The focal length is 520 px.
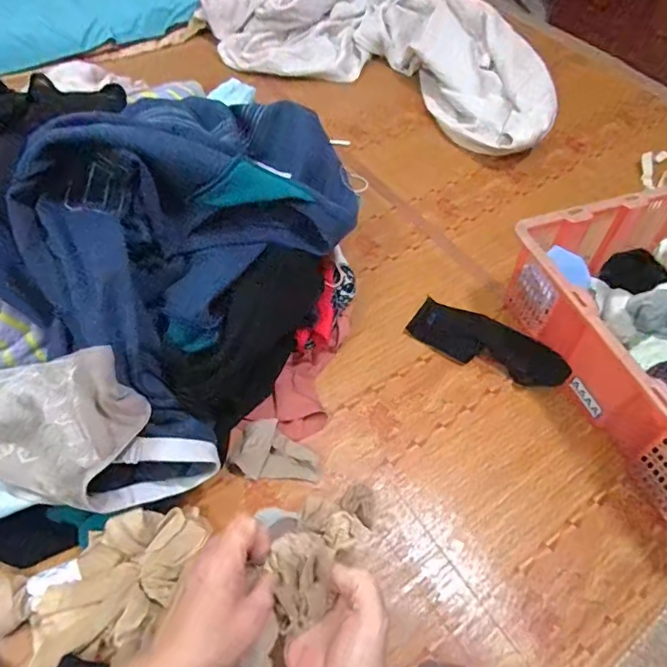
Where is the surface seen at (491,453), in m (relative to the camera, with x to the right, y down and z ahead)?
(0.218, 0.166, 0.722)

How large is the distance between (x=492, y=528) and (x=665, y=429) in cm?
24.3

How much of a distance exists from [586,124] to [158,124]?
100.4 cm

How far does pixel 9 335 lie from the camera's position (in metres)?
0.594

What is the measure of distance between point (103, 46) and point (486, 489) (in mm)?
1266

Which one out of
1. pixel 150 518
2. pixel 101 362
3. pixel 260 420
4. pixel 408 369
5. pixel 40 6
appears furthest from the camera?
pixel 40 6

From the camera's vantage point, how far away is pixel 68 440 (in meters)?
0.525

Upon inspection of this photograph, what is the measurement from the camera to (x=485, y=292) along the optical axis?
888mm

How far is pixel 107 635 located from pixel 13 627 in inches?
4.02

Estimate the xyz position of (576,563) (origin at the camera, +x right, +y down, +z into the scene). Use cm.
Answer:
(30.0, 28.4, 64.4)

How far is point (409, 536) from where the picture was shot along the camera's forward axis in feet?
2.137

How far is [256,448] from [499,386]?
0.372 m

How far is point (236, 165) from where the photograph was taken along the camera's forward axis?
25.03 inches

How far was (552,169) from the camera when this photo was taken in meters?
1.092

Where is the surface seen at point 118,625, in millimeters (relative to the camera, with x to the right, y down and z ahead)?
(-224, 304, 542)

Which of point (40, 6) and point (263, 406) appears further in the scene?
point (40, 6)

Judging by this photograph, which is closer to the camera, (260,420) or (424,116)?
(260,420)

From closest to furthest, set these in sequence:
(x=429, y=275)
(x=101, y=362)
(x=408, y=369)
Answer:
(x=101, y=362) < (x=408, y=369) < (x=429, y=275)

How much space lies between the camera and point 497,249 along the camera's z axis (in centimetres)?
94.7

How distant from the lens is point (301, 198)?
2.203 ft

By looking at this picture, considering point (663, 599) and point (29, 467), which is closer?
point (29, 467)

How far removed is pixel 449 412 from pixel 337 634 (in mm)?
411

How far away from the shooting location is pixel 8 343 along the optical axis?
0.593 metres
